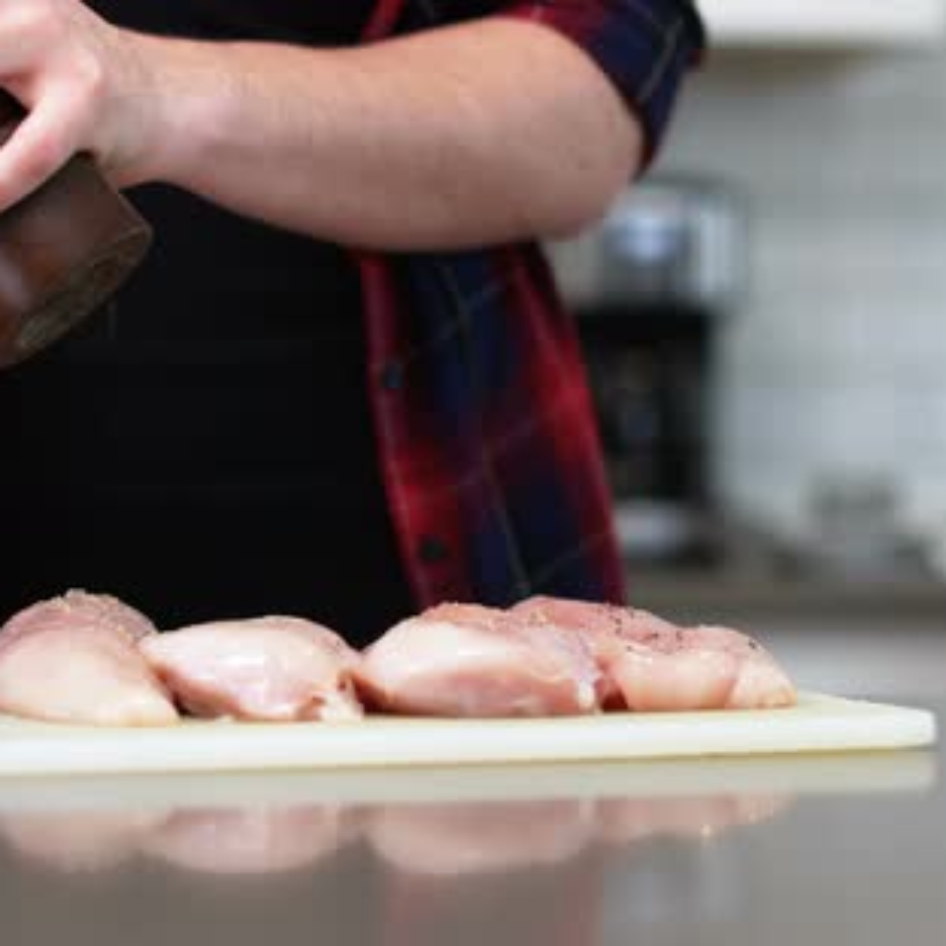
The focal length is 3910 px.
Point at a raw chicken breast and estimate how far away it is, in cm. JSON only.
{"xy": [668, 659], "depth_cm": 162.7}
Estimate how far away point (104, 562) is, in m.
2.196
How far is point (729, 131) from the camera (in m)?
3.993
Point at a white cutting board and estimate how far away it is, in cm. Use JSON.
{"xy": [368, 741], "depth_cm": 150.5}
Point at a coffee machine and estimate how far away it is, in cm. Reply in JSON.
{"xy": [659, 356], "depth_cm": 371.1}
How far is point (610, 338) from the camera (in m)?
3.694
